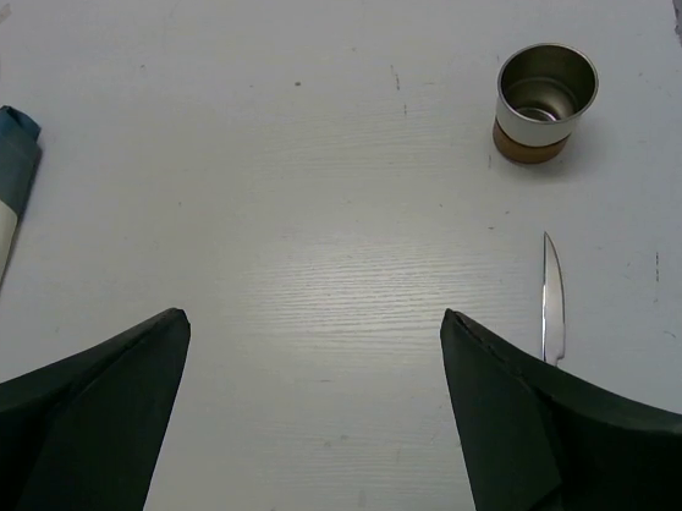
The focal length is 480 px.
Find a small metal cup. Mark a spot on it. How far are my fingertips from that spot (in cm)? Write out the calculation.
Where the fingertips would meet: at (313, 321), depth: about 14.9 cm
Small metal cup: at (546, 83), depth: about 42.3 cm
Forward = object depth - fingertip depth = 42.3 - 14.9 = 27.4 cm
Right of the fingertips: about 19.6 cm
Down from the fingertips: about -18.1 cm
Total distance = sqrt(forward^2 + right^2 + down^2) = sqrt(27.4^2 + 19.6^2 + (-18.1)^2) = 38.2 cm
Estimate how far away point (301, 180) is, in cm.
49.8
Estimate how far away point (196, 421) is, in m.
0.45
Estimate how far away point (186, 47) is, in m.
0.58
